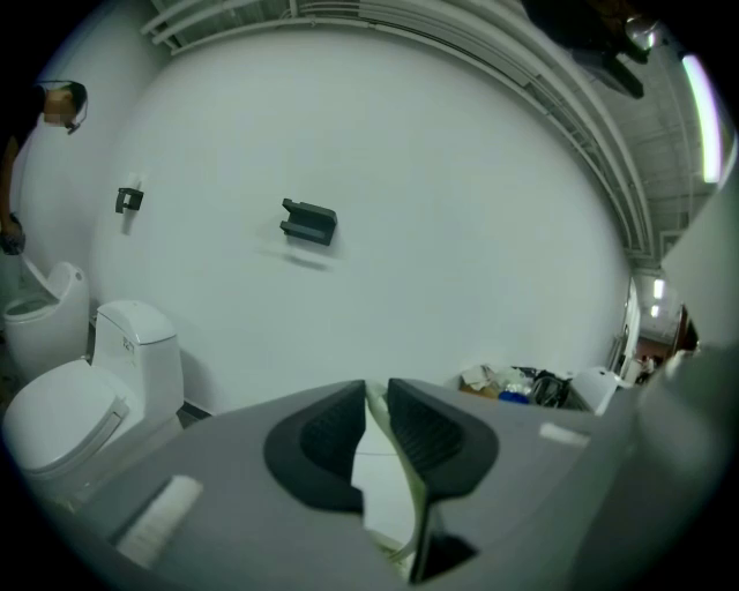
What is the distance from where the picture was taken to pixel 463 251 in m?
0.641

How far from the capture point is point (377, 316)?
2.087 feet

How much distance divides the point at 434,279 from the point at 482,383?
48.6 centimetres

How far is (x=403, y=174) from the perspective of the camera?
0.580 m

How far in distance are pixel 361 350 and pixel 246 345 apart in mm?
466

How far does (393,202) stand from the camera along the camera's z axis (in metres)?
0.590

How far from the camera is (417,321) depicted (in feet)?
2.150

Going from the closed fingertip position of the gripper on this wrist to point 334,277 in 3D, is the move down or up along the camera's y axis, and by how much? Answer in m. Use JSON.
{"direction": "up", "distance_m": 0.114}

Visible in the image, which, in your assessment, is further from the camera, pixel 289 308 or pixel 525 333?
pixel 525 333

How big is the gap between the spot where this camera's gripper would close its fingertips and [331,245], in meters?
0.552

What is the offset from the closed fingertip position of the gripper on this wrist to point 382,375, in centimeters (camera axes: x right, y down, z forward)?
(3.0, 27.7, 55.9)

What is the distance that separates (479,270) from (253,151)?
105.3cm

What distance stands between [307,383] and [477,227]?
3.113ft

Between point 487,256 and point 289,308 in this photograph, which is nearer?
point 289,308

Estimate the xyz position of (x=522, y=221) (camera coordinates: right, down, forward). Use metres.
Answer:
(0.728, -0.362, 0.659)

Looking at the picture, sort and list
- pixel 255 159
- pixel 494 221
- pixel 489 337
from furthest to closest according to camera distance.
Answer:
1. pixel 489 337
2. pixel 494 221
3. pixel 255 159

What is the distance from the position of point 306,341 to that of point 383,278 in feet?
1.215

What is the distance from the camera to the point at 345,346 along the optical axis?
0.636 meters

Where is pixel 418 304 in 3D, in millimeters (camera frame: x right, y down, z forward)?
(171, 36, 647)

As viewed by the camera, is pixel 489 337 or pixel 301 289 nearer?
pixel 301 289

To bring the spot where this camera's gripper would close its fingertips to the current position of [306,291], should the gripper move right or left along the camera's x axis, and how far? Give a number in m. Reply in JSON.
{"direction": "left", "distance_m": 0.247}

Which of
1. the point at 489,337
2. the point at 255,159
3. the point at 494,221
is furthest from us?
the point at 489,337

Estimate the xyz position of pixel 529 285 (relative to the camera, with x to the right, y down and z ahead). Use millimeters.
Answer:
(783, -46, 702)

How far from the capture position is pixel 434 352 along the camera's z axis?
68.2 centimetres

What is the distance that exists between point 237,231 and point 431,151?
2.723 ft

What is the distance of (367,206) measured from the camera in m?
0.583

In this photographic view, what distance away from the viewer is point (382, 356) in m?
0.657
